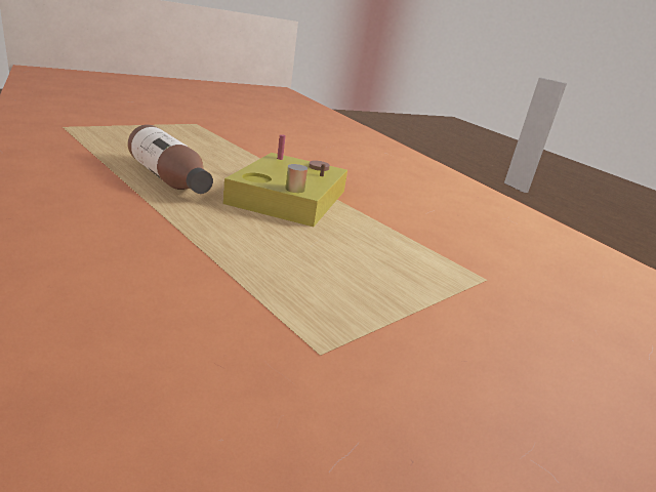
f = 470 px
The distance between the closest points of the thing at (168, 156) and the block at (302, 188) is 14 millimeters.
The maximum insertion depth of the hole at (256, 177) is 5 millimeters.
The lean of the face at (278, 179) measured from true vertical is 90°.
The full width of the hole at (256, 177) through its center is 38 millimeters.
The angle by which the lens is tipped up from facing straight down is 64°.
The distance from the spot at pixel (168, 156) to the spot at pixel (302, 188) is 176 millimeters.
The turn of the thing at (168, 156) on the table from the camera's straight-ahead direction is 45°.
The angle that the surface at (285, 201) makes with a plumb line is 0°.
